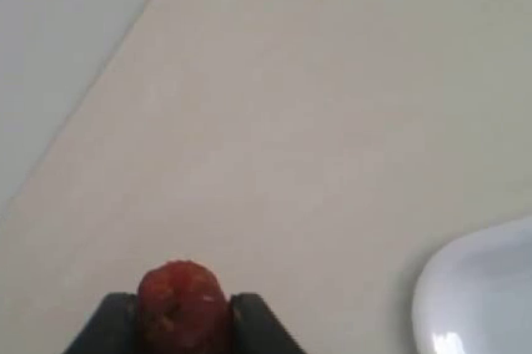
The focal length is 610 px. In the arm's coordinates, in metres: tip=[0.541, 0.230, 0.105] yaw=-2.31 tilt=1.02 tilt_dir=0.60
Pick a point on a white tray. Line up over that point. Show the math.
White tray: pixel (498, 298)
Spot straight below the gripper: (516, 245)
Gap right in the image: about -0.006 m
Gap up in the image: about -0.019 m
Image right, in the arm's axes = (cos(yaw), sin(yaw)) = (cos(-2.31), sin(-2.31)) = (-0.674, -0.739)
Image up, in the arm's axes = (-sin(yaw), cos(yaw)) = (0.739, -0.674)
Move = gap right * image right + gap up * image up = -0.006 * (-0.674, -0.739) + (-0.019) * (0.739, -0.674) = (-0.010, 0.017) m
New position = tip + move = (0.541, 0.230) + (-0.010, 0.017) = (0.531, 0.247) m
Distance to move = sqrt((-0.010)^2 + 0.017^2) = 0.01972 m
Already lined up (within 0.02 m)? 0.01972 < 0.02, so yes
